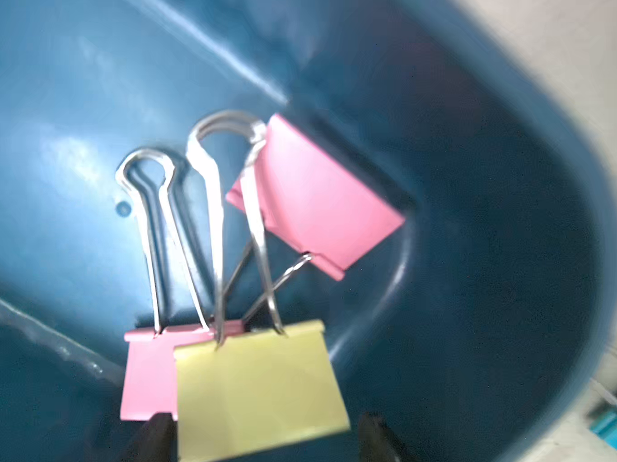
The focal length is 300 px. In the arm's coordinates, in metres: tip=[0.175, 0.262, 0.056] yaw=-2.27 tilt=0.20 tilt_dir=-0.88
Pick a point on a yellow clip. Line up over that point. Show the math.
Yellow clip: pixel (233, 399)
Going straight down, the gripper lands at: (268, 435)
Gap right in the picture ≈ -0.011 m
Gap up in the picture ≈ 0.008 m
Picture right, in the arm's axes = (cos(yaw), sin(yaw)) = (cos(-2.27), sin(-2.27)) = (-0.644, -0.765)
Picture up, in the arm's axes = (-sin(yaw), cos(yaw)) = (0.765, -0.644)
Move = gap right × picture right + gap up × picture up = -0.011 × (-0.644, -0.765) + 0.008 × (0.765, -0.644) = (0.013, 0.003) m
Goal = tip + move = (0.175, 0.262) + (0.013, 0.003) = (0.188, 0.265) m
Length of the move = √(0.013² + 0.003²) = 0.013 m
Already lined up (within 0.02 m)? 0.013 < 0.02, so yes
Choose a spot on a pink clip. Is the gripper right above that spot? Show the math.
Pink clip: pixel (324, 211)
Going straight down, the gripper lands at: (268, 435)
Gap right in the picture ≈ 0.020 m
Gap up in the picture ≈ 0.061 m
Picture right, in the arm's axes = (cos(yaw), sin(yaw)) = (cos(-2.27), sin(-2.27)) = (-0.644, -0.765)
Picture up, in the arm's axes = (-sin(yaw), cos(yaw)) = (0.765, -0.644)
Move = gap right × picture right + gap up × picture up = 0.020 × (-0.644, -0.765) + 0.061 × (0.765, -0.644) = (0.034, -0.055) m
Goal = tip + move = (0.175, 0.262) + (0.034, -0.055) = (0.209, 0.207) m
Length of the move = √(0.034² + (-0.055)²) = 0.065 m
Lined up (within 0.02 m)? 0.065 ≥ 0.02, so no
